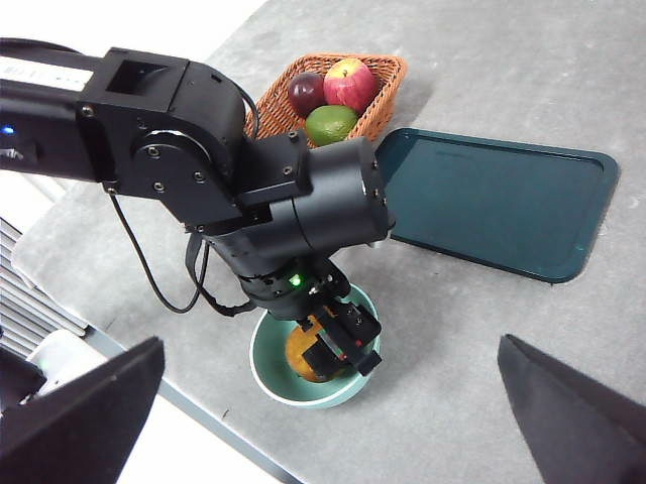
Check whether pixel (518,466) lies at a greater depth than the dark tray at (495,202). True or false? False
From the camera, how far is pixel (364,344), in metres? Relative to the camera, pixel (364,344) sits at a depth of 0.335 metres.
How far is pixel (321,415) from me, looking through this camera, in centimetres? Seen from the camera, pixel (321,415) lies at a depth of 41.2 centimetres.
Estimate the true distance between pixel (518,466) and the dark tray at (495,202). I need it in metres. Measured in 3D, the distance from pixel (518,466) to the dark tray at (495,202) is 0.257 metres.
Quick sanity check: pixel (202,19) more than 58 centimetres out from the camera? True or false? True
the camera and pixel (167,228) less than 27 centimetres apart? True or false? False
